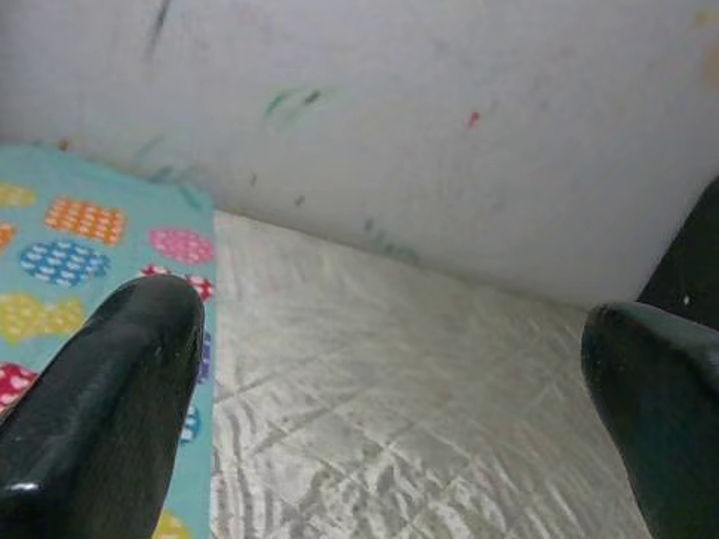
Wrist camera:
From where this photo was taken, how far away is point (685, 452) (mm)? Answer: 74
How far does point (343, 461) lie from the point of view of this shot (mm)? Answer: 752
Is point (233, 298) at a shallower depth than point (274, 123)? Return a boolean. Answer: True
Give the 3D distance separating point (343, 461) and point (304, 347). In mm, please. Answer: 247
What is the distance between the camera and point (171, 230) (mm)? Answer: 1128
